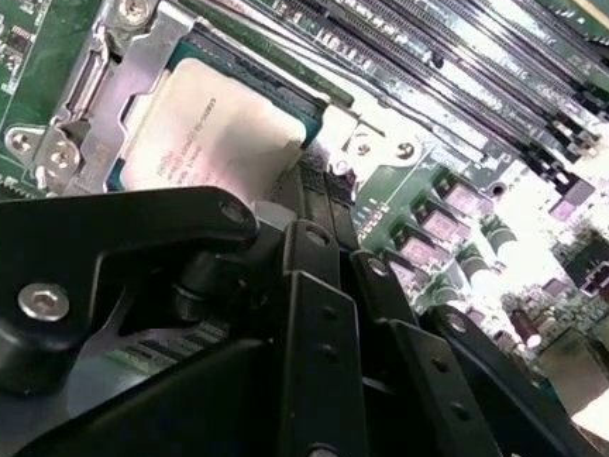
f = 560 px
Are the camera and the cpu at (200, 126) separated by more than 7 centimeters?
yep

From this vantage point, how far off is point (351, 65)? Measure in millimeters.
148 millimeters or so.

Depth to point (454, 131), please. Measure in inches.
I'd estimate 6.3 inches.

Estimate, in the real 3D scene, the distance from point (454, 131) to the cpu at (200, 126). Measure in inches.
Roughly 2.8 inches in a straight line.

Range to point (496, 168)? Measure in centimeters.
About 16.6 centimeters from the camera.

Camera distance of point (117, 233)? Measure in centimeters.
I'd estimate 8.8 centimeters.

